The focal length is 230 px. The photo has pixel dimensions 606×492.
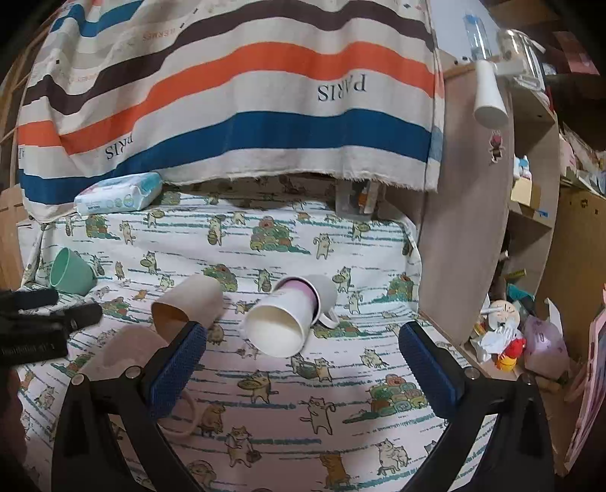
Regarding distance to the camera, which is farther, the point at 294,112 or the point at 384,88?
the point at 294,112

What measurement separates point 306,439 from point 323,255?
329mm

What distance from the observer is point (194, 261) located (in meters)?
0.41

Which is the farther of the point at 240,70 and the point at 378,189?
the point at 378,189

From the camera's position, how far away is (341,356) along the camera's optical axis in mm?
299

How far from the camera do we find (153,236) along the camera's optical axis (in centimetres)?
37.8

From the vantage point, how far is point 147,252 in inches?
15.44

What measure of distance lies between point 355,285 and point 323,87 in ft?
1.31

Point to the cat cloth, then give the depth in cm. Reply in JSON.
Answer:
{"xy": [284, 416], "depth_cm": 19.6}

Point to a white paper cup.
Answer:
(284,318)

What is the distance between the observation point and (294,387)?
23.6cm

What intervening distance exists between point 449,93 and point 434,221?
0.883 feet

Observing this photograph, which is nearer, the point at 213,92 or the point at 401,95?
the point at 401,95

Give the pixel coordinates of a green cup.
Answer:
(70,273)

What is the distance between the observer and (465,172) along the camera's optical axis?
0.31 m

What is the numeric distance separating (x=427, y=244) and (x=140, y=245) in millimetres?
581

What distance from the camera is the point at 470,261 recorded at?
310mm

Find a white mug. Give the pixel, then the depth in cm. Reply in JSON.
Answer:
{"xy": [325, 298], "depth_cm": 35.9}

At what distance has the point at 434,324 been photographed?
379 millimetres

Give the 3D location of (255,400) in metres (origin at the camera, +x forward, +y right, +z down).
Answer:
(0.211, -0.051, 0.156)

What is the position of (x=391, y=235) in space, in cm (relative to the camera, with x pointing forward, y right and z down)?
(45.2, 17.9, -4.1)
